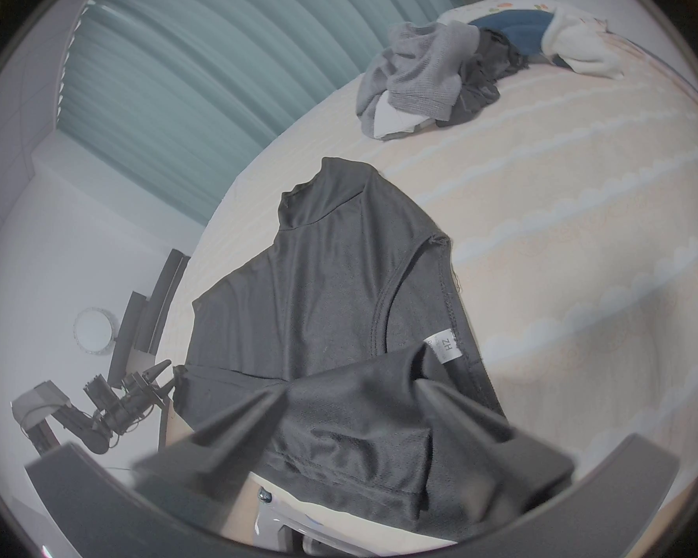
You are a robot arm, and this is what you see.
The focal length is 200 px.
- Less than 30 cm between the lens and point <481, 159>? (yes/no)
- Yes.
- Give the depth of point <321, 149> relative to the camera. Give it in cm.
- 43.6 cm.
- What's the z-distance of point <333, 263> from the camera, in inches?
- 8.7 in.
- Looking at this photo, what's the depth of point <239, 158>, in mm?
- 1464 mm.
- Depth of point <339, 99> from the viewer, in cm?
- 65.4 cm.
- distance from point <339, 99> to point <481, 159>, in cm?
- 79.2 cm.
